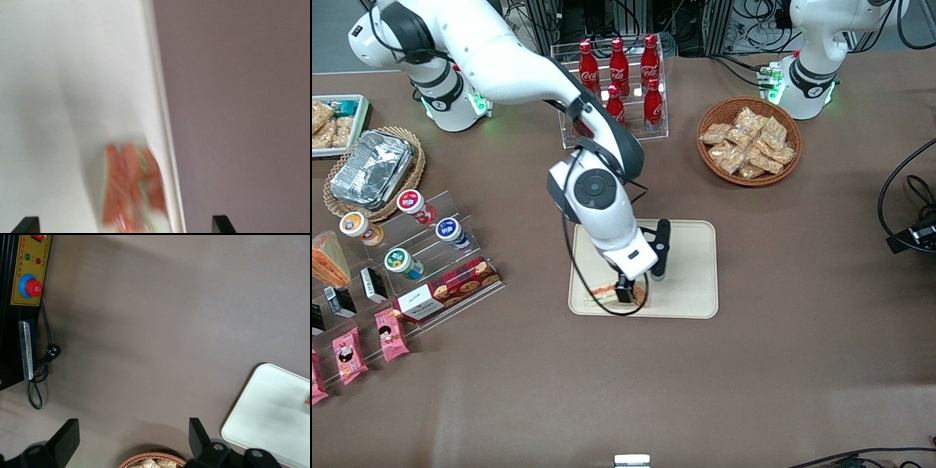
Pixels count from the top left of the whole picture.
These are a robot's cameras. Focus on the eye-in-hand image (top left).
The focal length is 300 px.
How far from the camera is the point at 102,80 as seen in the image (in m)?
0.306

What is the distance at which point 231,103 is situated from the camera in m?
0.327

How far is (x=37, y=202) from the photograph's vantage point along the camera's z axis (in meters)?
0.290

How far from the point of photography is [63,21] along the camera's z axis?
0.304m

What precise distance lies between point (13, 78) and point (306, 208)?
0.345 metres

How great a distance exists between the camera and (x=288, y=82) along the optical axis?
1.108ft

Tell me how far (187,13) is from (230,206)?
215mm

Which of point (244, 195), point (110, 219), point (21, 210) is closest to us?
point (110, 219)

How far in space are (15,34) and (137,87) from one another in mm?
135

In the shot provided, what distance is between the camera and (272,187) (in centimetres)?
32.9

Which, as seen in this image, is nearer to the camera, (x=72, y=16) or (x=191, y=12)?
(x=72, y=16)

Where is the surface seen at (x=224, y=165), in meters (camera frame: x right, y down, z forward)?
(0.075, 0.053, 0.322)

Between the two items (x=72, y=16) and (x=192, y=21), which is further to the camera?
(x=192, y=21)

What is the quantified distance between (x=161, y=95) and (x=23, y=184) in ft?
0.547

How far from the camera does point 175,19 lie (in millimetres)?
322

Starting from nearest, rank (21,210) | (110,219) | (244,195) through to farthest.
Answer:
(110,219)
(21,210)
(244,195)

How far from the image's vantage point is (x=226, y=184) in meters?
0.321

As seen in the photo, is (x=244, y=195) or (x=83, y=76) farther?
(x=244, y=195)

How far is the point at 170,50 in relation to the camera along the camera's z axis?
1.050 feet

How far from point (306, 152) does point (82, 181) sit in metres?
0.249

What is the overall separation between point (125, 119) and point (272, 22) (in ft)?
0.654

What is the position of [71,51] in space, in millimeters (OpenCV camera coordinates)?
(-86, -67, 303)

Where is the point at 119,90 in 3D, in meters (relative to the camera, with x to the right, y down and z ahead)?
(-0.037, -0.027, 0.308)
